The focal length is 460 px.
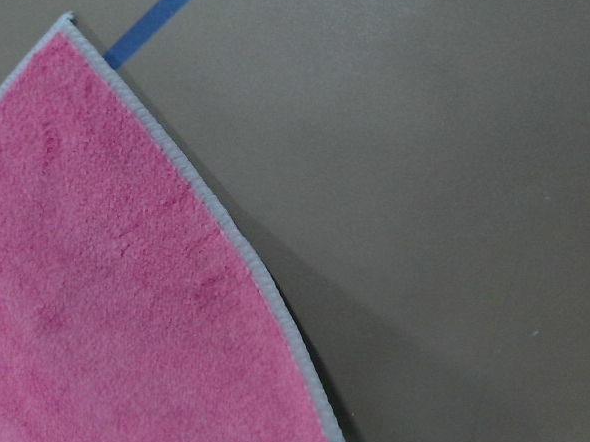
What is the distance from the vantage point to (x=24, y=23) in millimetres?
226

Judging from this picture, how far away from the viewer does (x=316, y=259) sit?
194 mm

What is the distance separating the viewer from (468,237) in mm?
180

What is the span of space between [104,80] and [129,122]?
24 mm

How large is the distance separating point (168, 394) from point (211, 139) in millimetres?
115

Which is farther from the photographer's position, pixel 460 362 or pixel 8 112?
pixel 8 112

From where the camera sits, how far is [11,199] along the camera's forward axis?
22.5 cm

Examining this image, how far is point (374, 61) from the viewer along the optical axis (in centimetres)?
18.7

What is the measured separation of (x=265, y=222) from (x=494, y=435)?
0.12 meters

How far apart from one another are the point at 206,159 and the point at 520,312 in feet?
0.47

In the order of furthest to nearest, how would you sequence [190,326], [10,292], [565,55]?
[10,292]
[190,326]
[565,55]

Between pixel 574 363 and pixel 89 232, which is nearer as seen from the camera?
pixel 574 363

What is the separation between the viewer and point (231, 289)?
0.20m

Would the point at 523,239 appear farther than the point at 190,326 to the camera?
No

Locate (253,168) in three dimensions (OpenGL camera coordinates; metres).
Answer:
(-0.018, 0.023, -0.200)

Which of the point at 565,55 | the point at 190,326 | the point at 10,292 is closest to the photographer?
the point at 565,55

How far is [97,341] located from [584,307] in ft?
0.67

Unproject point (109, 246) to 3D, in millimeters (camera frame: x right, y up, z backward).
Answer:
(-84, -12, -212)

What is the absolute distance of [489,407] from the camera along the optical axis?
179mm

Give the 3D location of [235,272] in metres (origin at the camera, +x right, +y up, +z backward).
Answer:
(-0.026, -0.022, -0.199)

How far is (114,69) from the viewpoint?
0.21 metres

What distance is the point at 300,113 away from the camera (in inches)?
7.66
